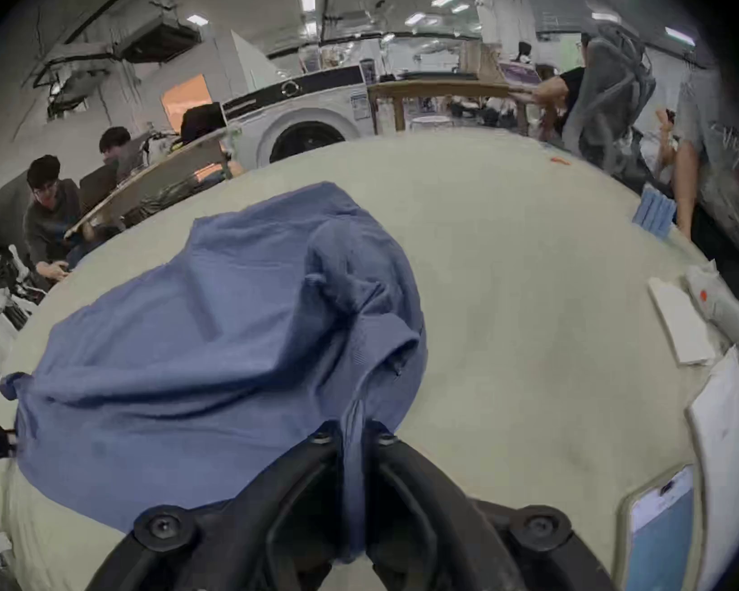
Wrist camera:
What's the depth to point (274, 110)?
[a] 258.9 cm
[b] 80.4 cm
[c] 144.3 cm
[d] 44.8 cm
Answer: b
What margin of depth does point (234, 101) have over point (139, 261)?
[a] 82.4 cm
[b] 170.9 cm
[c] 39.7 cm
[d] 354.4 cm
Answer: c
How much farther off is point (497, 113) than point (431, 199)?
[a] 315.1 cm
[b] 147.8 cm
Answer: a
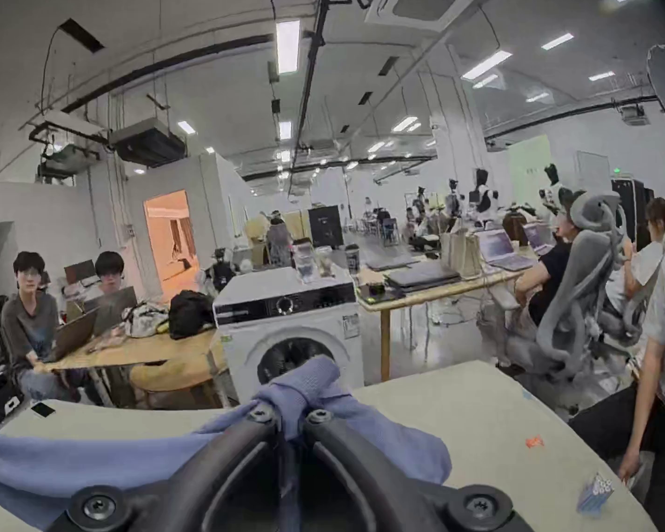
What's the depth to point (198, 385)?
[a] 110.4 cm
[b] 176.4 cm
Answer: a
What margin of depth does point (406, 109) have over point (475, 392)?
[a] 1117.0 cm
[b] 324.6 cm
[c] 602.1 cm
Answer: c
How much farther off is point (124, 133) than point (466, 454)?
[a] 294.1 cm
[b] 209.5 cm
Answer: a
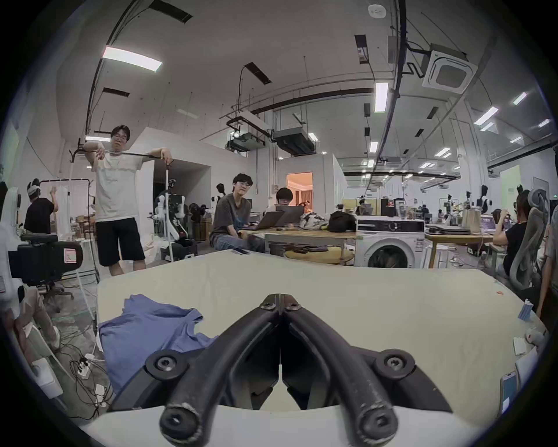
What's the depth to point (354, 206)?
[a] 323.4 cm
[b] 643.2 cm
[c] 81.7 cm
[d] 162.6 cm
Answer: b
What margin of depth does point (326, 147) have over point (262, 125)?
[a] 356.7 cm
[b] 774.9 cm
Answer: a
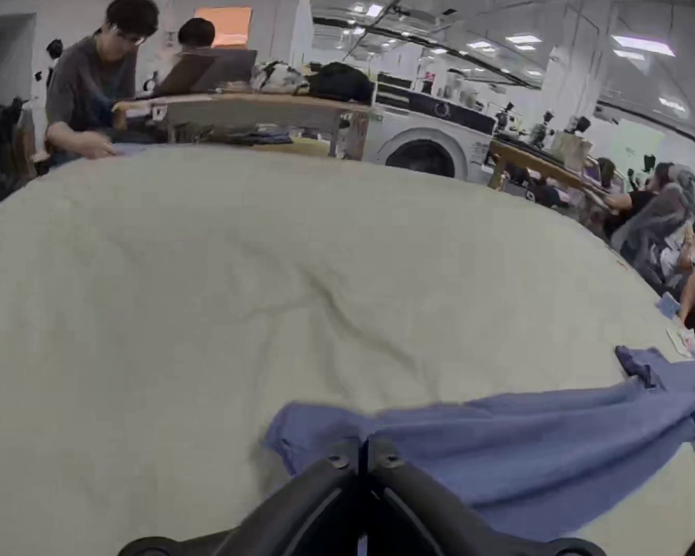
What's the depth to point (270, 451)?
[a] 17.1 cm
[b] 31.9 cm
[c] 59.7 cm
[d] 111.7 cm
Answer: a
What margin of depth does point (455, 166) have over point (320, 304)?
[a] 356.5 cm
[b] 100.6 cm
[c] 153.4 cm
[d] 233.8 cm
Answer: b
